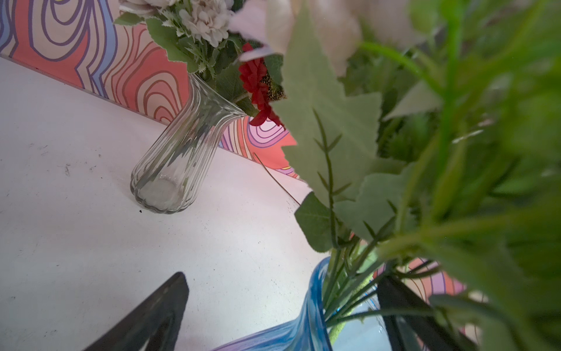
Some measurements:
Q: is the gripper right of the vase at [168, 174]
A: Yes
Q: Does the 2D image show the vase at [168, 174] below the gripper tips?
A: No
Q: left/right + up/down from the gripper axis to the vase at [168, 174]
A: 17.0 centimetres left / 4.8 centimetres down
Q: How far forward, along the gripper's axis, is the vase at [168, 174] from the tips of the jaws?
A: Approximately 20.1 centimetres
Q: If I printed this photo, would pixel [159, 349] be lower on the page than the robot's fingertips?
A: Yes
